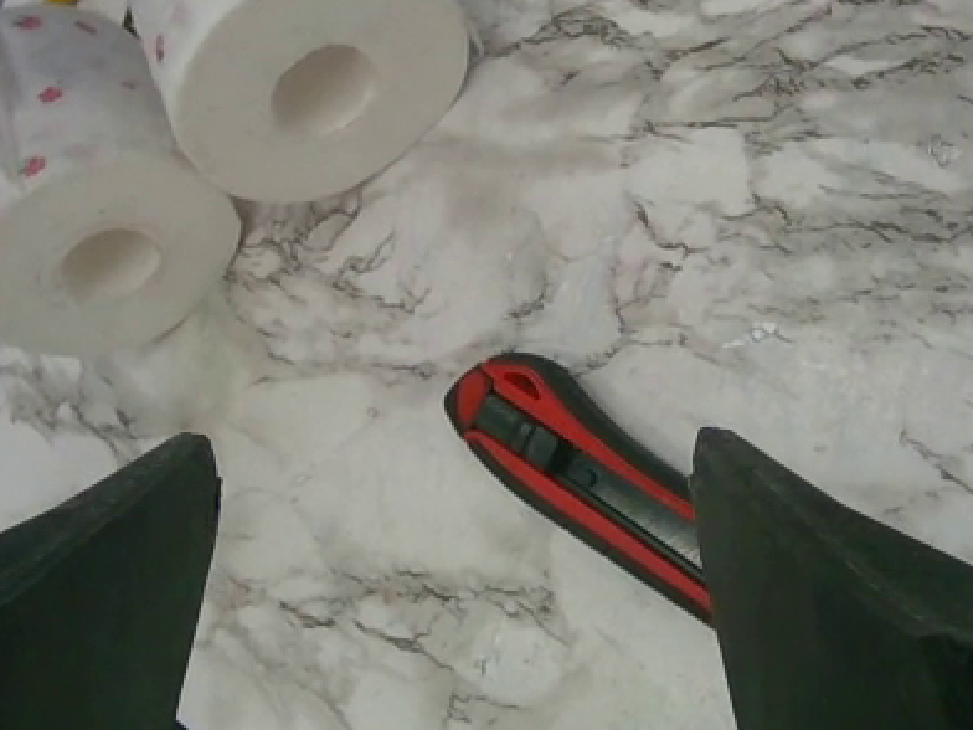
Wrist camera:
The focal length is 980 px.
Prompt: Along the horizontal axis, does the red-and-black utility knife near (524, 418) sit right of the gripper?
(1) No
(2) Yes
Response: (2) Yes

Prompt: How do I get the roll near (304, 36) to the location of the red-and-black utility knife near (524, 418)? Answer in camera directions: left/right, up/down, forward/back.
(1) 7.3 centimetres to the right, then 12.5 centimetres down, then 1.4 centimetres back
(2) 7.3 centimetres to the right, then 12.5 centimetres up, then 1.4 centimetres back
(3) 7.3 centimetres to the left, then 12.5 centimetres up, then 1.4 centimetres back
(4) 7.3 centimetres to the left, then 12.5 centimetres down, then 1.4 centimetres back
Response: (1) 7.3 centimetres to the right, then 12.5 centimetres down, then 1.4 centimetres back

